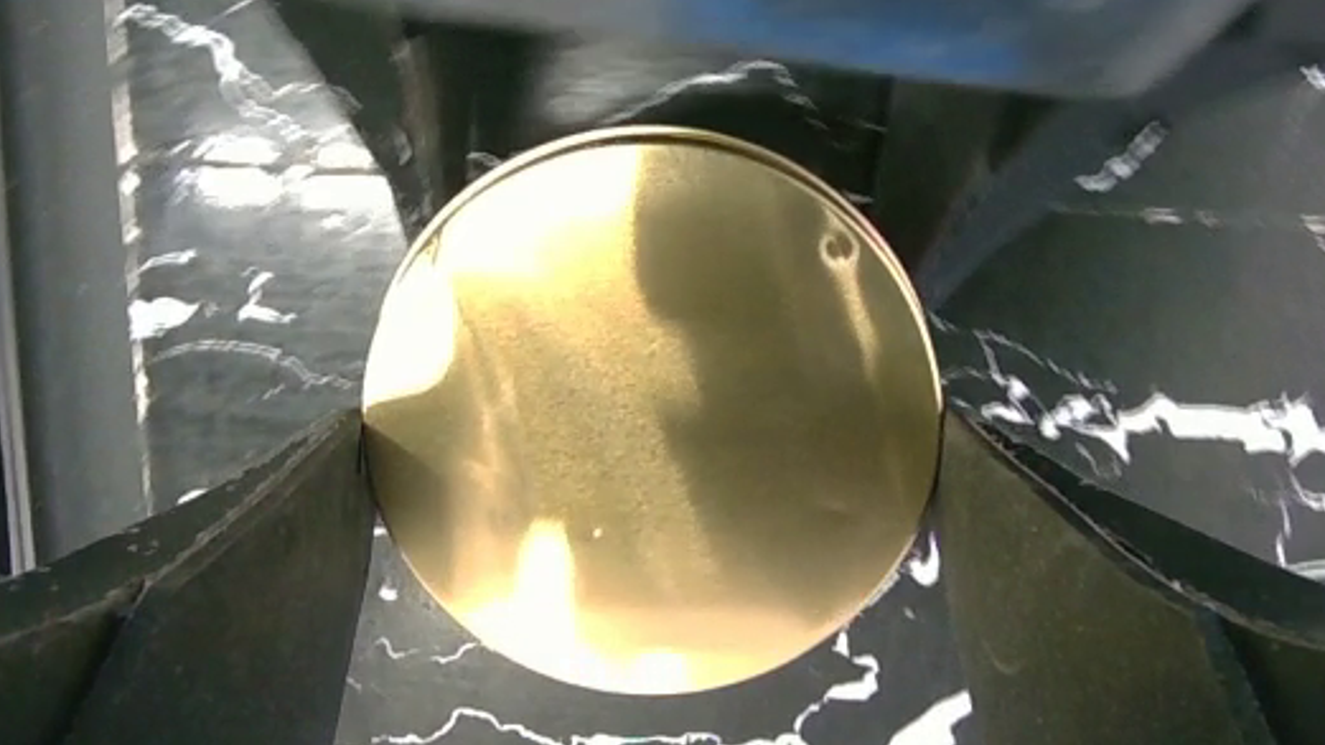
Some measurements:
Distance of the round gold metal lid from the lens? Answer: 0.138 metres
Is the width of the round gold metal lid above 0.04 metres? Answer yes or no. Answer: yes
